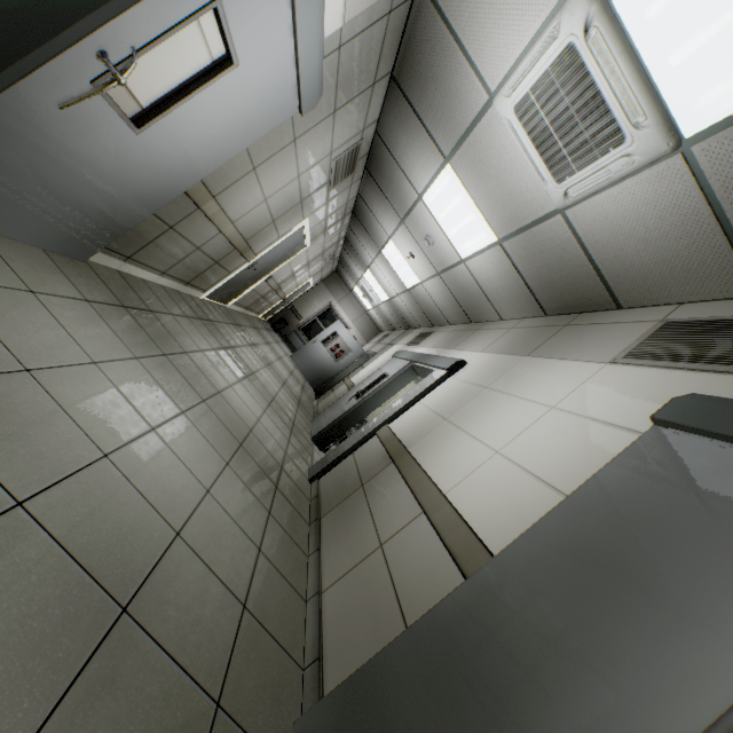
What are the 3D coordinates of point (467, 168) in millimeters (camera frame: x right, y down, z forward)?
(996, -1941, 3602)

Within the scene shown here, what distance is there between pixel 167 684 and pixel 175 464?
114cm

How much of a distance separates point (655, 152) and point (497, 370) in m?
2.08

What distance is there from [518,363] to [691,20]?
2426mm

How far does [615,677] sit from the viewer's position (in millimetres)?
1045

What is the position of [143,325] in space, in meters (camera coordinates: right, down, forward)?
(-1.90, -0.35, 3.12)

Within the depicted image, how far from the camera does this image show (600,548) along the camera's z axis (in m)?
1.39

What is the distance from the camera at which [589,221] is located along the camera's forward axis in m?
2.79

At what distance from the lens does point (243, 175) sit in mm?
3531

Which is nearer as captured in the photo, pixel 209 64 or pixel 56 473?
pixel 56 473

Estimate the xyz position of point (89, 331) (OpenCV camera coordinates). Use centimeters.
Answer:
(-174, -22, 230)

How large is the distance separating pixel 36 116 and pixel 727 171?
133 inches

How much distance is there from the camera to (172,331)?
3.67 metres

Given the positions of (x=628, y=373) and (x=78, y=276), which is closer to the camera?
(x=628, y=373)

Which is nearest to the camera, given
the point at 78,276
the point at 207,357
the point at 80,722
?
the point at 80,722

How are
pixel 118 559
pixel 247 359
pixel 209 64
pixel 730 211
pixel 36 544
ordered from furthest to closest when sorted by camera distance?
pixel 247 359
pixel 209 64
pixel 730 211
pixel 118 559
pixel 36 544

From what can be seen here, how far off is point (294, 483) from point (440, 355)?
2.96m

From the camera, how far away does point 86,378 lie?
6.42ft

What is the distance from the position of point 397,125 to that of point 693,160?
305cm

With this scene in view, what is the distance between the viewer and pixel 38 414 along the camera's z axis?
152 cm

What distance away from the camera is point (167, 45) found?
1.89m

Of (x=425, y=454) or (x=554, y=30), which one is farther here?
(x=425, y=454)

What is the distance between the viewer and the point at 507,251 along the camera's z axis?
12.9 ft
